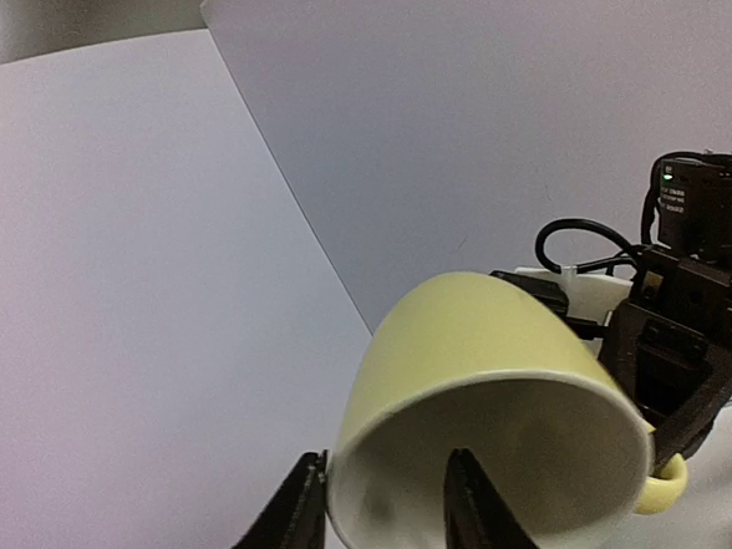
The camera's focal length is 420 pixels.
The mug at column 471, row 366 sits 1.4 inches from the gripper's fingertips.
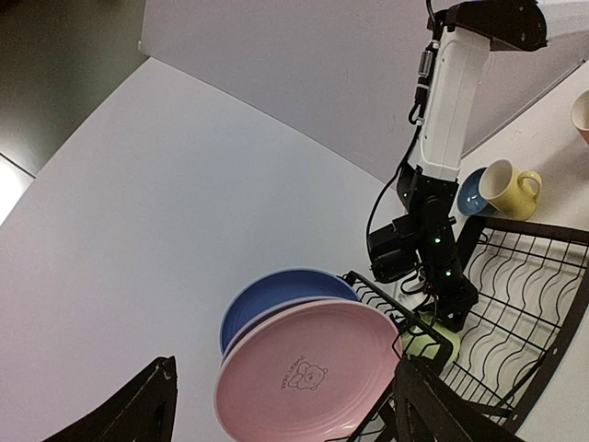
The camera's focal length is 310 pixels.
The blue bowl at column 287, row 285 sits 11.3 inches from the gripper's fingertips.
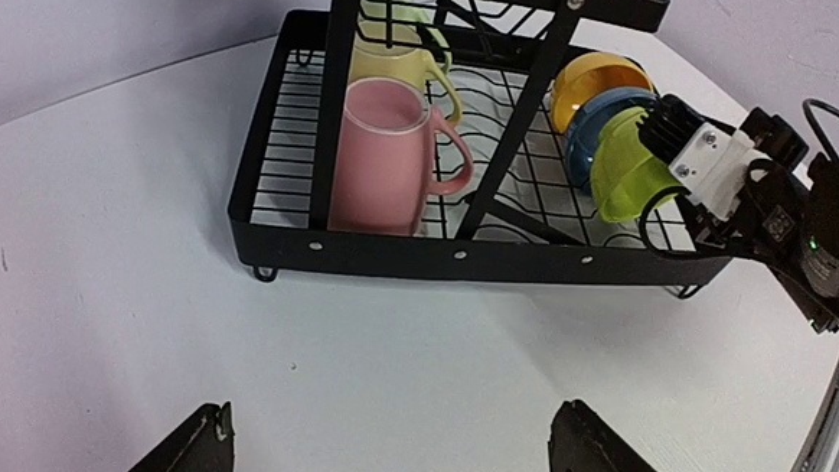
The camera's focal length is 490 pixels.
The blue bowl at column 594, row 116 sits 14.4 inches from the gripper's fingertips.
